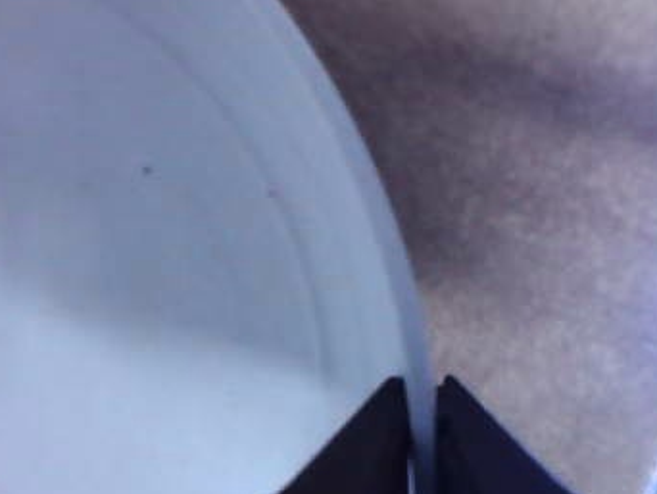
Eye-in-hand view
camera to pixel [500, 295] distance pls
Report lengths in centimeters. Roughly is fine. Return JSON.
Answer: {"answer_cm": 16}
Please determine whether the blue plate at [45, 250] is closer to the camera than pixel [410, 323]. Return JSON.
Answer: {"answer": false}
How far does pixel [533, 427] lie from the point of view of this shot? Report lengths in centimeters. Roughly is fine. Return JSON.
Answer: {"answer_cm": 17}
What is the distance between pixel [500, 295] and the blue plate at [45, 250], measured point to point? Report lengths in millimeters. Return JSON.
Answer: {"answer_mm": 90}
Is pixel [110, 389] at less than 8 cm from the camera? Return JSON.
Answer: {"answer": false}
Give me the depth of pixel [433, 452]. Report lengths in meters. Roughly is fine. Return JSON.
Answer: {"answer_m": 0.12}
